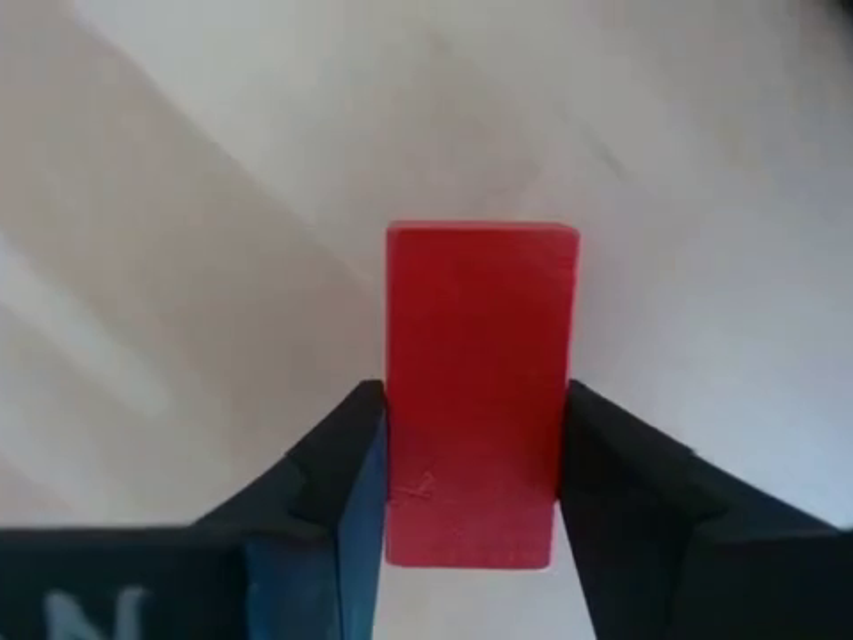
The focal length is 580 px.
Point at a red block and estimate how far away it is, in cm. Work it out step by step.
Position in the image: (480, 304)
Edge pixels: (475, 567), (483, 222)
Apparent span = √((483 - 475)² + (567 - 222)²) = 345 px
Physical span ≈ 5.9 cm
Depth = focal length · physical span / apparent span = 580 · 5.9 / 345 = 9.9 cm
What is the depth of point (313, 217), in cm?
12.0
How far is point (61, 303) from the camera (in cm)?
12.5
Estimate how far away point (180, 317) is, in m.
0.126
